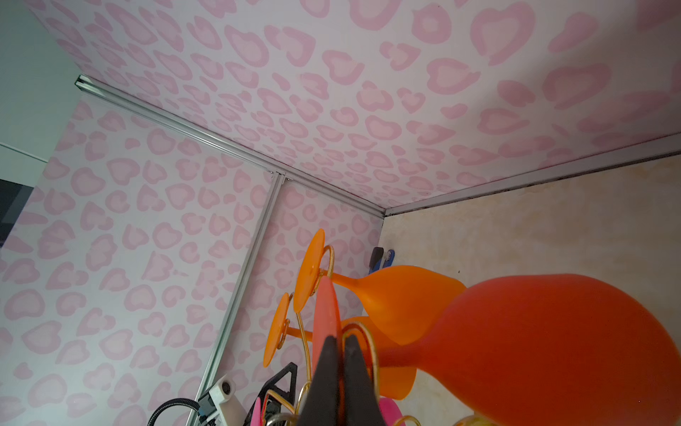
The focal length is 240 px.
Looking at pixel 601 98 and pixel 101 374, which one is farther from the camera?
pixel 101 374

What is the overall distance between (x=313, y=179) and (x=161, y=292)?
0.543 m

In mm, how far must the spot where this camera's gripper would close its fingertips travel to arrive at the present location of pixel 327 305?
23

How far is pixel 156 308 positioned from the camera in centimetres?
66.3

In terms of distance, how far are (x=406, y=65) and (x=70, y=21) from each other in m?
0.649

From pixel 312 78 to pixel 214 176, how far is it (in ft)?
1.613

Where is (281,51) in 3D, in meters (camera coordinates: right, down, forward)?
(-0.089, -0.239, 0.373)

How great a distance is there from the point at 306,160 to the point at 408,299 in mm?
562

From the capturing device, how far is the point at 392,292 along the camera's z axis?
0.228 m

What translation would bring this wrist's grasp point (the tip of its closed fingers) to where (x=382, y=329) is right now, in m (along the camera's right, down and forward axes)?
(0.045, 0.057, 0.144)

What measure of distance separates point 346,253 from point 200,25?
0.689 meters

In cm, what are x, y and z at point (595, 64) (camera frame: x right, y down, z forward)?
(26.9, -14.7, 24.9)

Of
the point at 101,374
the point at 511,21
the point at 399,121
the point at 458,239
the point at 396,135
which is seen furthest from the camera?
the point at 101,374

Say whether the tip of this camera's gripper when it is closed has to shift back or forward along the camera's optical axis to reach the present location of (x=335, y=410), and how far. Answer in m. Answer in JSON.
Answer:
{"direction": "back", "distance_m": 0.032}

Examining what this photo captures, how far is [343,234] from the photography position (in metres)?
0.871

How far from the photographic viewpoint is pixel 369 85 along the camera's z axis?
1.232 feet

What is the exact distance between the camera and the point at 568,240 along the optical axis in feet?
1.092

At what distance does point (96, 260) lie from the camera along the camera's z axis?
0.629 m

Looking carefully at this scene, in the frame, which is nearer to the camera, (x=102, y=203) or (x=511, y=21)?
(x=511, y=21)

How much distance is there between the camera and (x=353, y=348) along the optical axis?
0.084 meters

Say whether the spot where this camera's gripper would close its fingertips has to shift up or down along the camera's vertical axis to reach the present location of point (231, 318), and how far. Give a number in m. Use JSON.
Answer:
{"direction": "down", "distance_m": 0.235}

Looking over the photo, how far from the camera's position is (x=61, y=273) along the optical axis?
603 millimetres

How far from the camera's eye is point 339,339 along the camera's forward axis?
0.296 ft

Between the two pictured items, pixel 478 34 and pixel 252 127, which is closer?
pixel 478 34

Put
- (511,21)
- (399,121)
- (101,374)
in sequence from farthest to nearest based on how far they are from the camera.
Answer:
(101,374), (399,121), (511,21)

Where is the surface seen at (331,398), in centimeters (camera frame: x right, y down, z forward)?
(-0.2, 4.6, 6.4)

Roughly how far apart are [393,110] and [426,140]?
0.305 feet
